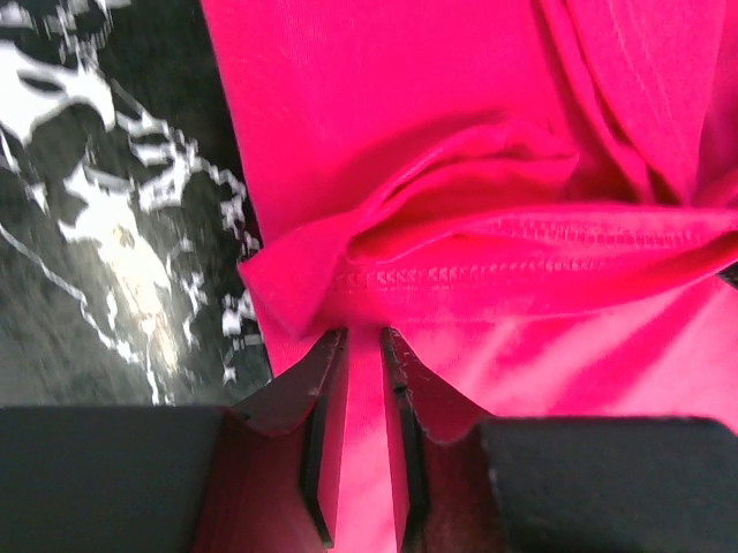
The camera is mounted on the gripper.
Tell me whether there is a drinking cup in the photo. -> No, there is no drinking cup in view.
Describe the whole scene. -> A bright pinkish-red piece of fabric with a stitched hem lies partly folded over a black surface with white marble-like veining. Two dark gripper fingers reach in from the bottom edge, with their tips close to the folded fabric.
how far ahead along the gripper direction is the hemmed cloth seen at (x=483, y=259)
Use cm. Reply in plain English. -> Approx. 1.1 cm.
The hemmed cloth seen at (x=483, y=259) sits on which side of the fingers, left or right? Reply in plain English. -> From what I can see, right.
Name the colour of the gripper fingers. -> The gripper fingers are black or very dark grey.
